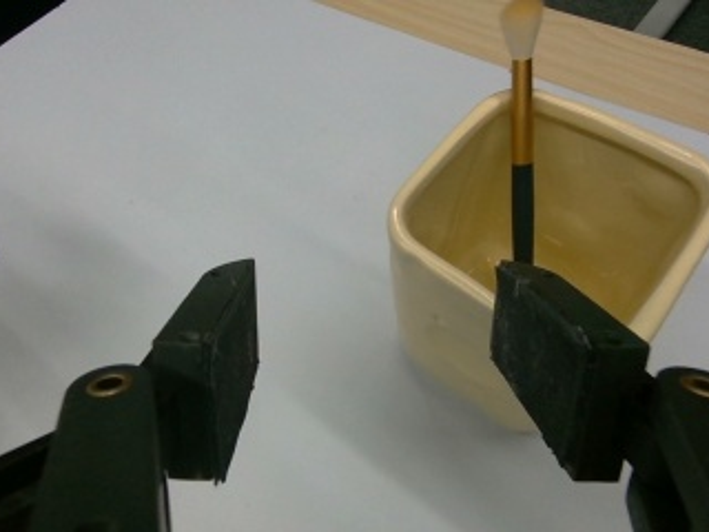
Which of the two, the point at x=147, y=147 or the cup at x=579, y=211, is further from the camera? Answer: The point at x=147, y=147.
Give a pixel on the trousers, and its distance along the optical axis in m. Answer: No trousers visible.
